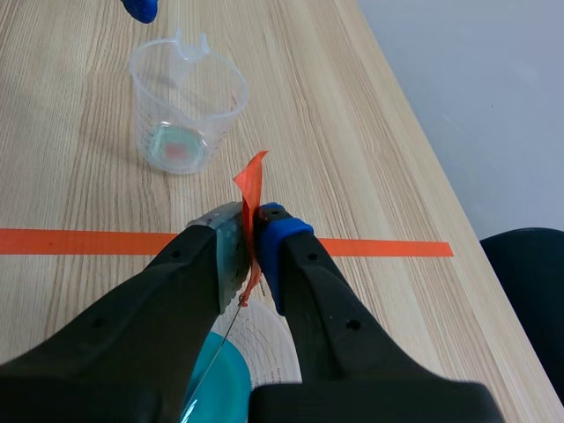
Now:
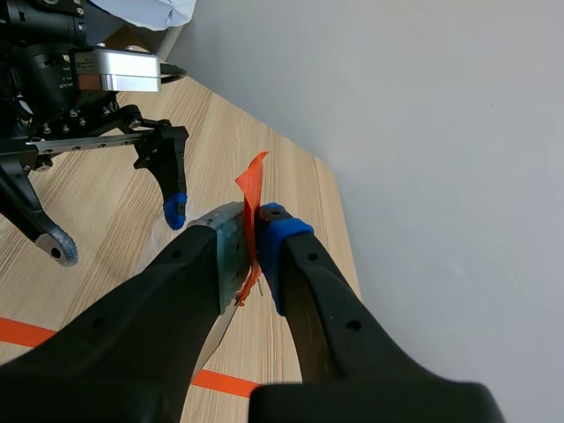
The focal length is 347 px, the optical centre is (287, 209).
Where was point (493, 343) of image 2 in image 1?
out of view
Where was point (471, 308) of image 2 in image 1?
[546, 115]
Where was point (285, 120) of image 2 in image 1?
out of view
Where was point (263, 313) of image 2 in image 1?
[312, 161]
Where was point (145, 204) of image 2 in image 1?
[123, 61]
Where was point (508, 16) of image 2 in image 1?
out of view
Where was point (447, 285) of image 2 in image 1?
[514, 96]
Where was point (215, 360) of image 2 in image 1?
hidden
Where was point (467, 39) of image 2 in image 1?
out of view
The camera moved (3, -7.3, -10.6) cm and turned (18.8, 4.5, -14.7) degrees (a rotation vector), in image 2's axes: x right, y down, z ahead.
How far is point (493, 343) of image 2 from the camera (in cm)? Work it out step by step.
Match in image 1: out of view, so can't triangulate
Depth ~ 93.5 cm
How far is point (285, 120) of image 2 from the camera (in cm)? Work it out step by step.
Match in image 1: out of view, so can't triangulate
Depth ~ 100.6 cm
